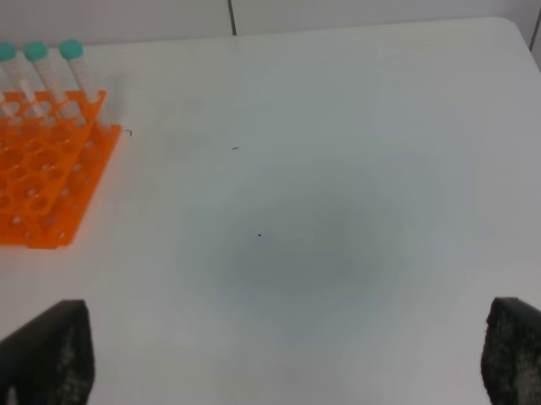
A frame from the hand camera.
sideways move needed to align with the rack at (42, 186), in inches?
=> 8.5 inches left
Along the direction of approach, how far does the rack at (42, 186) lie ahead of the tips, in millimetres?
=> approx. 356 millimetres
